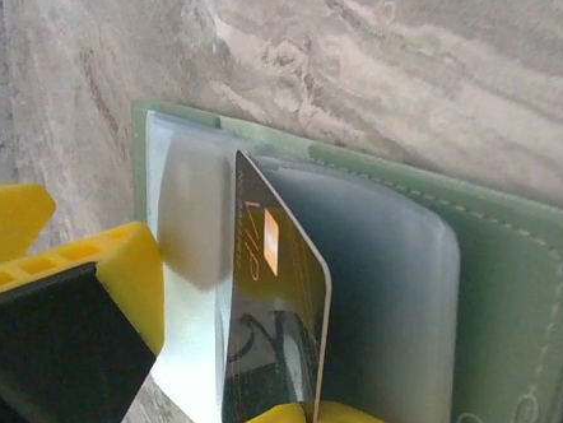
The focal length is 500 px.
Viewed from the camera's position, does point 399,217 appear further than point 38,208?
No

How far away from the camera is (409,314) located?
0.250ft

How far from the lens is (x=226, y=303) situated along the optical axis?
0.132 m

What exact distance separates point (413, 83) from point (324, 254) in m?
0.034

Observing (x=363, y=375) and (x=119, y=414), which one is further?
(x=119, y=414)

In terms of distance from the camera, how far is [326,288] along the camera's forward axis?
7.7 centimetres

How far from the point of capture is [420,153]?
0.272ft

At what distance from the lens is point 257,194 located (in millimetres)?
103

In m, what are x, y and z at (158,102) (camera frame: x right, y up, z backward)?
(-0.043, 0.038, -0.181)

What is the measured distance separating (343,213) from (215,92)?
0.072 metres

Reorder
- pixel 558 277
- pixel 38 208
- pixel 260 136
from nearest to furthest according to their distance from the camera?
pixel 558 277
pixel 260 136
pixel 38 208

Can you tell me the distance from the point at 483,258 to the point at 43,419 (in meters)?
0.113

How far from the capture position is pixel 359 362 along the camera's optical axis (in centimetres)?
8.7

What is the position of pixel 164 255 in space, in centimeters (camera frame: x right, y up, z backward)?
(-3.9, -1.5, -16.7)

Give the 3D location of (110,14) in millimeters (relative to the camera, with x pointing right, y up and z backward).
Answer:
(-73, 84, -221)

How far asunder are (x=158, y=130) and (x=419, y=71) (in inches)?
4.18

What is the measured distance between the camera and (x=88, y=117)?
0.268m

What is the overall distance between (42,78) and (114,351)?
0.294 m

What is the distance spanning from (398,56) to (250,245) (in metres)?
0.049

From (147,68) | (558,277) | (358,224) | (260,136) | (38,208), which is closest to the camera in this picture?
(558,277)

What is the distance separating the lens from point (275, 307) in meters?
0.098

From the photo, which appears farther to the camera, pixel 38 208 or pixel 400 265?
pixel 38 208

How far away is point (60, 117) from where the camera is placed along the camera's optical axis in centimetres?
32.8
